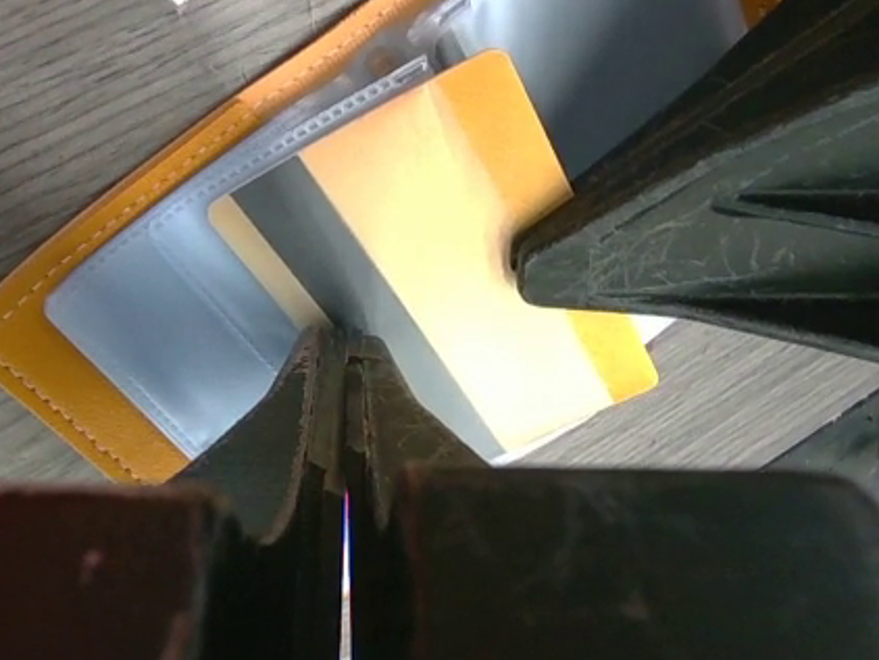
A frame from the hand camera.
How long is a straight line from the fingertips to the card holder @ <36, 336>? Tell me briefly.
roughly 5 cm
